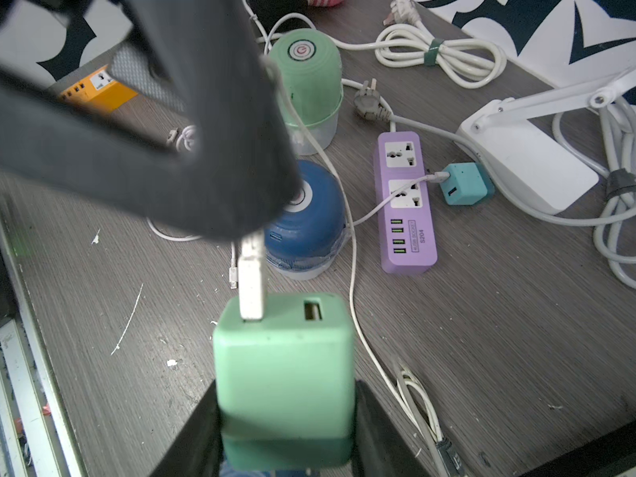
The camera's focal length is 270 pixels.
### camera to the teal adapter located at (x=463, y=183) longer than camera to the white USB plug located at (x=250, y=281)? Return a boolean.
True

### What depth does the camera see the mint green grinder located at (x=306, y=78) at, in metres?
0.267m.

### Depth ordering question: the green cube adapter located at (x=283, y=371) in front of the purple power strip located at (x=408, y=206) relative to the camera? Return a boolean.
True

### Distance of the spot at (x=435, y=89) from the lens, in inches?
15.8in.

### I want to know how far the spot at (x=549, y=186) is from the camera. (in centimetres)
31.5cm.

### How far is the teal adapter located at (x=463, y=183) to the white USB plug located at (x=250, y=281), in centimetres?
30.0cm.

